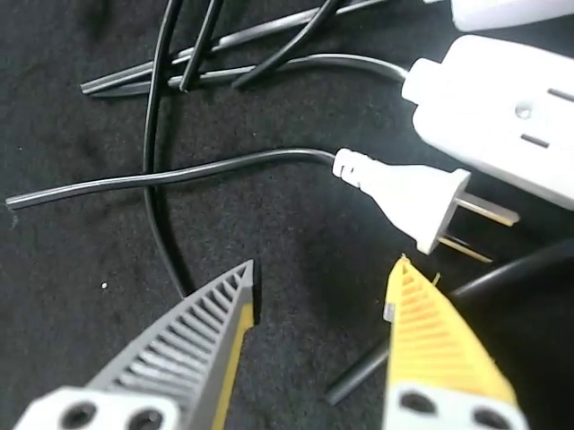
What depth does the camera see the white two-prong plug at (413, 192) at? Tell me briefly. Maybe 114 mm.
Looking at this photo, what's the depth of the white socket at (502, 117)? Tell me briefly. Looks like 102 mm.
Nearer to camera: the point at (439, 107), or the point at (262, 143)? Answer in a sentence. The point at (439, 107) is the nearer one.
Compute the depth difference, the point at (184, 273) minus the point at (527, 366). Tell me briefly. Around 40 mm, I think.
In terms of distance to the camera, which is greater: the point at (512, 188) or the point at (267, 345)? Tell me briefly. Looks like the point at (267, 345).
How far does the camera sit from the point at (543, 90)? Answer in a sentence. The depth is 99 mm.
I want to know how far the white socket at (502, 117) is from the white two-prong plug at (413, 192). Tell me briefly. Close to 28 mm.
